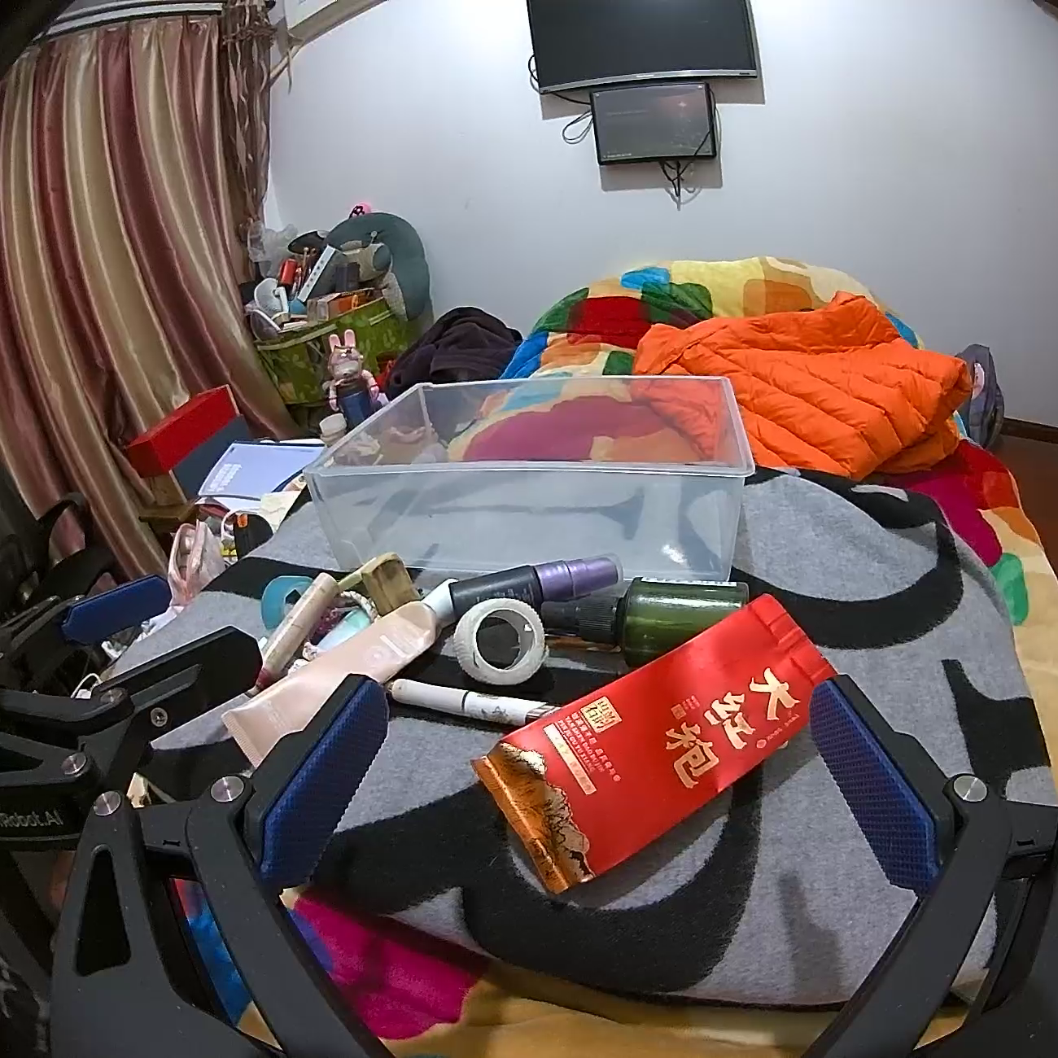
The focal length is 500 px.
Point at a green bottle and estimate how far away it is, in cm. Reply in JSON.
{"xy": [653, 618], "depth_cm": 21.4}
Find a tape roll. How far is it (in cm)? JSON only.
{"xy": [513, 611], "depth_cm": 21.3}
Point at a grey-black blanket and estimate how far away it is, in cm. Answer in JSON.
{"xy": [766, 898], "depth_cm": 13.1}
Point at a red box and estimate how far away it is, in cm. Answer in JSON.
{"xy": [205, 413], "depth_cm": 89.0}
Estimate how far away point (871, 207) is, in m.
1.232
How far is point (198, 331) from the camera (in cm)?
128.0
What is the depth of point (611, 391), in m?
0.371
